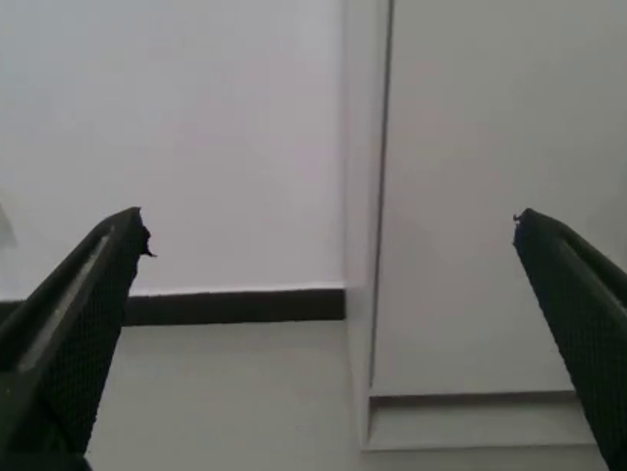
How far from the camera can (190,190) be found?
2.249 ft

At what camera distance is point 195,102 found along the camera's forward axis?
0.617 meters

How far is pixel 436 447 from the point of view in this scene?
2.134 ft

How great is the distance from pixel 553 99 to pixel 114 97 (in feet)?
1.610

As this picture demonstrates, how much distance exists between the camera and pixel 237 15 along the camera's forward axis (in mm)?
564

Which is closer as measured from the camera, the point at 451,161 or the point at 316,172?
the point at 451,161

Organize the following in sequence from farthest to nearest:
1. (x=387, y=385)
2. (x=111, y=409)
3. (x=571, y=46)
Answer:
(x=111, y=409) → (x=387, y=385) → (x=571, y=46)

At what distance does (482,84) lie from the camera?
359 millimetres

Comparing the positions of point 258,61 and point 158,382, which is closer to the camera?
point 258,61

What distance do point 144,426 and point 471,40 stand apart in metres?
0.627

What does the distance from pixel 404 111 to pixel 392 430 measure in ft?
1.485

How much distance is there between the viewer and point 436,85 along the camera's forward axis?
356 mm

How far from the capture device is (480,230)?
1.436 feet

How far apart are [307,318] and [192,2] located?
1.601 feet

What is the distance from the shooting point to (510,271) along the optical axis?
469 mm

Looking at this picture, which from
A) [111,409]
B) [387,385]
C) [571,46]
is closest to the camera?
[571,46]

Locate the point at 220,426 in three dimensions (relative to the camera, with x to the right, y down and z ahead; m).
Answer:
(-0.129, 0.263, 0.679)

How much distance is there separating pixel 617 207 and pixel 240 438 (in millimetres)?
522

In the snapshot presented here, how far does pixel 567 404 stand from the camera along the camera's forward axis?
0.672m

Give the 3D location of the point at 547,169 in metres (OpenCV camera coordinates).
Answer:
(0.186, -0.053, 0.405)

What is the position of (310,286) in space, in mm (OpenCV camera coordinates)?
(-7, 80, 790)

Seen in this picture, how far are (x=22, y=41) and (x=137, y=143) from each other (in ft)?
0.562
